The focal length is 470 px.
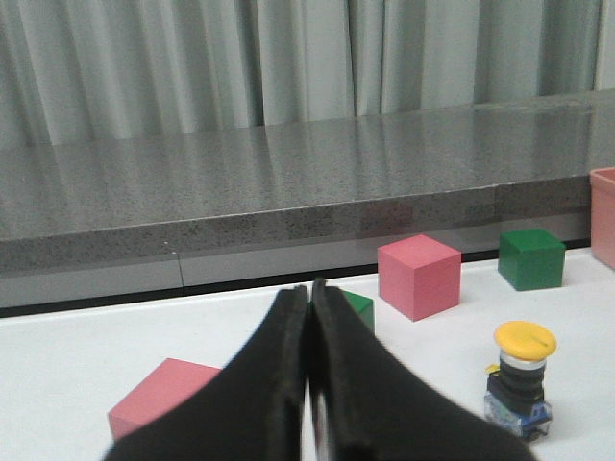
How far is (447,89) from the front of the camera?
3.880 feet

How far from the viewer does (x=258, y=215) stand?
532 mm

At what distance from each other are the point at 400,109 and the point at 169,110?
565 millimetres

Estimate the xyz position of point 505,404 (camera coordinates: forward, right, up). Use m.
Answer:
(0.325, 0.135, -0.134)

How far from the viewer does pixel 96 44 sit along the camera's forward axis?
3.465 feet

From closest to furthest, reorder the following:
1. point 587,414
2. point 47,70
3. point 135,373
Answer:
point 587,414 → point 135,373 → point 47,70

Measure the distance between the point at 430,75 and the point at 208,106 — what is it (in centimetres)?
55.7

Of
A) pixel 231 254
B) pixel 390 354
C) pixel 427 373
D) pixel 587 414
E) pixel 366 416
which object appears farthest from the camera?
pixel 231 254

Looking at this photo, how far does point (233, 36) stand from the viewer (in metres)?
1.07

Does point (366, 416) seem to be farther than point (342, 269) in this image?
No

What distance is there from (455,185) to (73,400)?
444 millimetres

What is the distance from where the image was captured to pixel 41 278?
0.54m

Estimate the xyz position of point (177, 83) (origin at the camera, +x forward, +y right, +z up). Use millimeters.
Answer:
(1097, -303, 292)

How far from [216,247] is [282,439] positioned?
0.49 m

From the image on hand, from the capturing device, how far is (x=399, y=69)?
1137mm

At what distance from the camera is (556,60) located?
1.20 metres

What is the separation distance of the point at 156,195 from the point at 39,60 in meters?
0.64

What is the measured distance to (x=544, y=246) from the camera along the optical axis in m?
0.49

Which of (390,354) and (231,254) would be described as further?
(231,254)

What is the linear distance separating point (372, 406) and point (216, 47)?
113.6cm

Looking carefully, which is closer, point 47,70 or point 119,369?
point 119,369

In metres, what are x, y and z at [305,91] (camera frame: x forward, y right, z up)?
(1.149, -0.008, 0.286)

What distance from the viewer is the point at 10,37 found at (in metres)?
1.06
